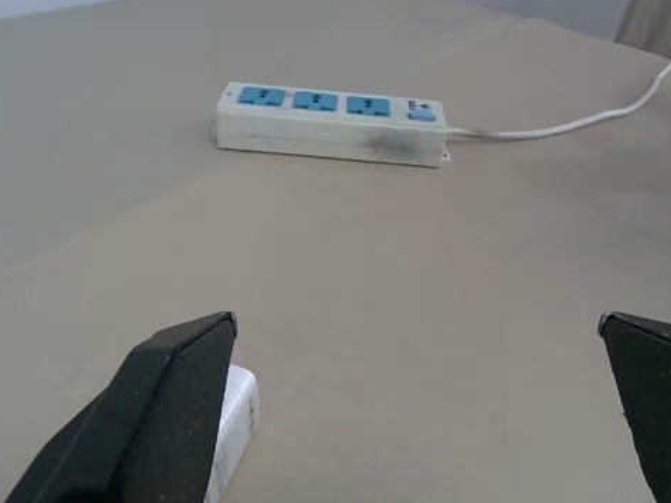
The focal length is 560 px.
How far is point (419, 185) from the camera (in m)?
0.404
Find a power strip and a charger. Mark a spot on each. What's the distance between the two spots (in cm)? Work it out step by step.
Power strip: at (331, 121), depth ≈ 40.1 cm
Charger: at (234, 416), depth ≈ 20.4 cm
Gap in the image plane ≈ 17.1 cm
Depth gap = 40.1 - 20.4 = 19.7 cm
Straight-line distance = sqrt(gap in the image plane^2 + depth gap^2) = sqrt(17.1^2 + 19.7^2) = 26.1 cm
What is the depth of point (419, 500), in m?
0.222
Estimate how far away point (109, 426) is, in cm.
6.3
